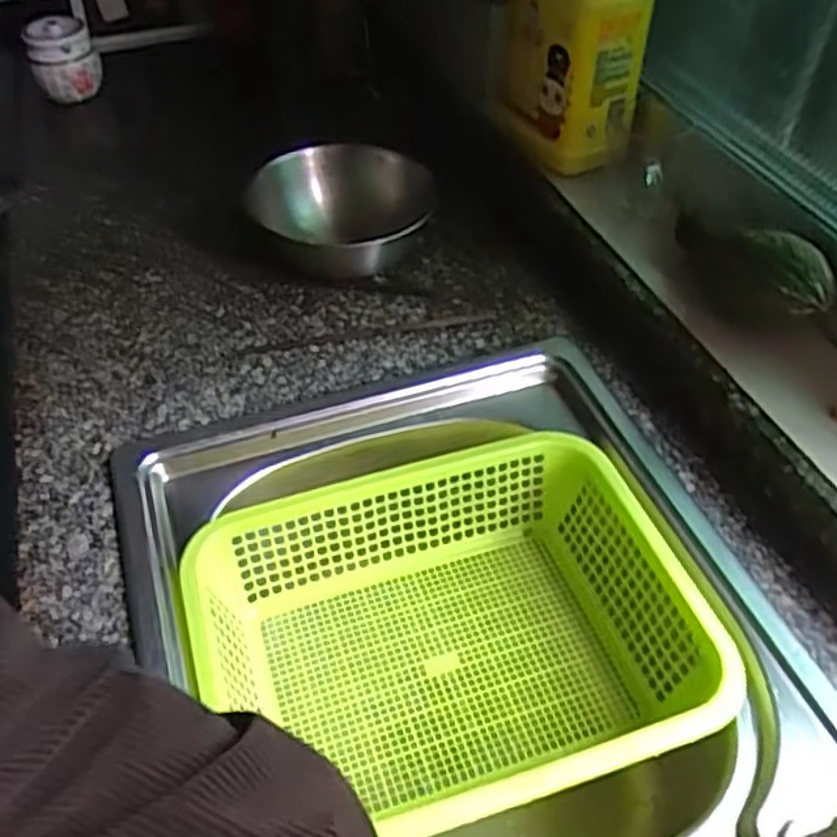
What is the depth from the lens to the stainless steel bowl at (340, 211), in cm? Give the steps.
Edges: (243, 209), (436, 209)
Physical span across the line of sight ≈ 19.2 cm
Span in pixels = 436 − 243 = 193 px
Focal length ≈ 800 px
Distance = focal length × physical span ÷ span in pixels = 800 × 19.2 ÷ 193 = 79.6 cm
